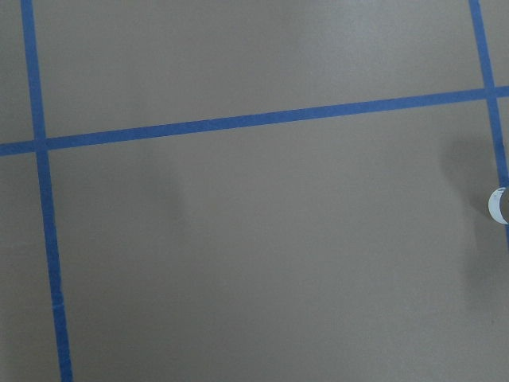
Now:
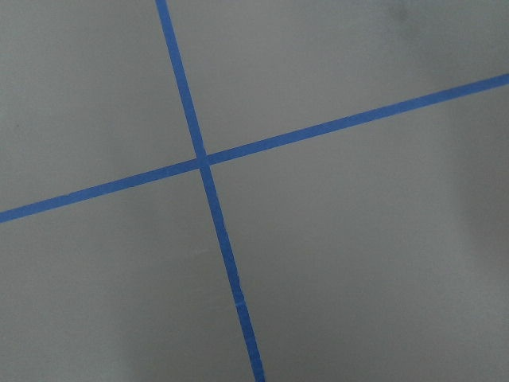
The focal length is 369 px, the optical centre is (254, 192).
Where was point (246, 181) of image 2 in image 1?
[85, 174]
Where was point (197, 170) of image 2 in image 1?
[33, 153]
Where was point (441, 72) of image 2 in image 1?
[313, 89]
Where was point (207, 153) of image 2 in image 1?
[47, 136]
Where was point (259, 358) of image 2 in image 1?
[70, 368]
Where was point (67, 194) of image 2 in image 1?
out of view
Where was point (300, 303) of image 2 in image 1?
[123, 314]
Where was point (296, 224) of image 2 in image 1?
[133, 228]
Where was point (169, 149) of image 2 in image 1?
[4, 125]
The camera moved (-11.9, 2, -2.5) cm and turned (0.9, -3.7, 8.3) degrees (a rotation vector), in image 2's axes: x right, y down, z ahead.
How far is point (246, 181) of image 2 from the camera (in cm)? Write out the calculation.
In image 1: (85, 174)
Lens distortion: small
Without the rotation = (85, 174) rotated by (-0.9, 3.7, -8.3) degrees = (113, 202)
Disparity in x = 113 - 246 = -133 px
Pixels from centre = 113 - 254 = -141 px
Depth = (focal length * move right - pixels from centre * move ahead) / disparity = (369 * (-11.9) - (-141) * (-2.5)) / (-133) = (-4391.1 - 352.5) / (-133) = -4743.6 / (-133) = 35.7 cm
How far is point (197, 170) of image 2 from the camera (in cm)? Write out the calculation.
In image 1: (33, 153)
Lens distortion: small
Without the rotation = (33, 153) rotated by (-0.9, 3.7, -8.3) degrees = (62, 190)
Disparity in x = 62 - 197 = -135 px
Pixels from centre = 62 - 254 = -192 px
Depth = (focal length * move right - pixels from centre * move ahead) / disparity = (369 * (-11.9) - (-192) * (-2.5)) / (-135) = (-4391.1 - 480) / (-135) = -4871.1 / (-135) = 36.1 cm
